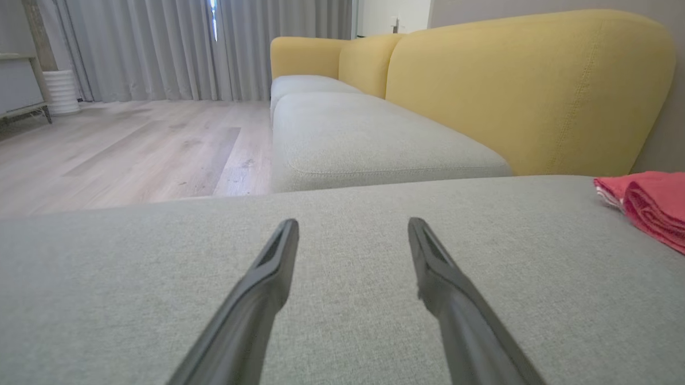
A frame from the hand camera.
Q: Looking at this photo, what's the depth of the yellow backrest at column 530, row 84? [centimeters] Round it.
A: ~65 cm.
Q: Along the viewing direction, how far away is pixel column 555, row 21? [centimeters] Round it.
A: ~61 cm.
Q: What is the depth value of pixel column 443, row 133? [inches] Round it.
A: ~30 in.
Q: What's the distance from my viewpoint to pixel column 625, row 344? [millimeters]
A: ~161 mm.
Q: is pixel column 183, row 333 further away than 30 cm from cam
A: Nope.
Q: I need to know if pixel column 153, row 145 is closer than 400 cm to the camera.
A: Yep.
